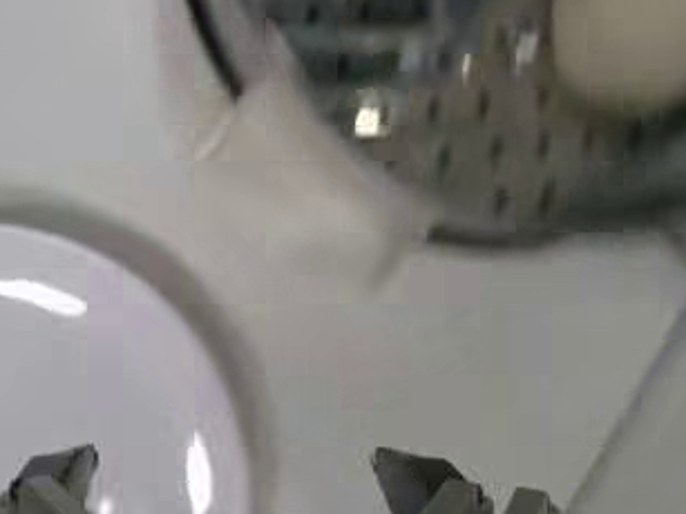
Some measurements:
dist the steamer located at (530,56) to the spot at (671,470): 290 mm
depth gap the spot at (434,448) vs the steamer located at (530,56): 143 mm
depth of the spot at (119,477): 426 mm
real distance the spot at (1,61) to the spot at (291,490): 323 mm
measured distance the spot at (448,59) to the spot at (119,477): 298 mm
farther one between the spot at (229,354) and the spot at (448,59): the spot at (229,354)
